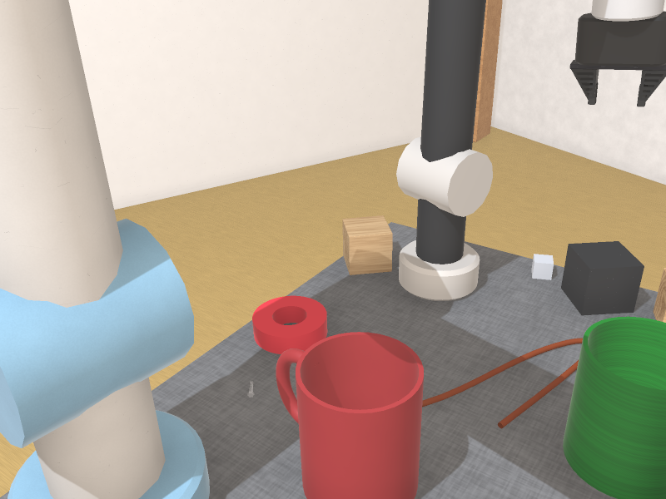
[INFO] the block at 367,244 depth from viewpoint: 670mm
[INFO] the mug at 619,409 distance from lens: 388mm
[INFO] the mug at 619,409 to the block at 367,244 straight line: 331mm
[INFO] more remote of the spot at pixel 587,324 and the spot at pixel 544,224: The spot at pixel 544,224
[INFO] farther one between the spot at pixel 404,152 and the spot at pixel 644,100: The spot at pixel 644,100
[INFO] estimated depth of the spot at pixel 479,293: 644mm
[INFO] distance from camera to the spot at pixel 107,417: 347mm
